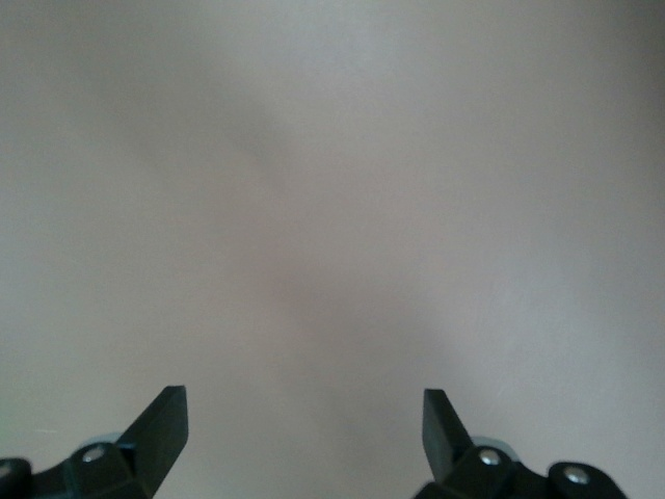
Depth of the point at <203, 365> from the viewer? Round it. Spell it out. -> Forty-one centimetres
Depth of the point at <343, 355> from the viewer? Round it. Spell it out. -> Thirty-nine centimetres
Depth of the point at <339, 443> from the viewer? Round it. Spell it out. -> Forty-one centimetres
Depth of the point at <77, 391> from the viewer? Round it. Spell it out. -> Forty-three centimetres
Depth of the point at <249, 44> from the viewer? Round it. Spell it out. -> Thirty-three centimetres
Depth of the point at <50, 453> from the viewer? Round it. Spell it out. -> Forty-five centimetres
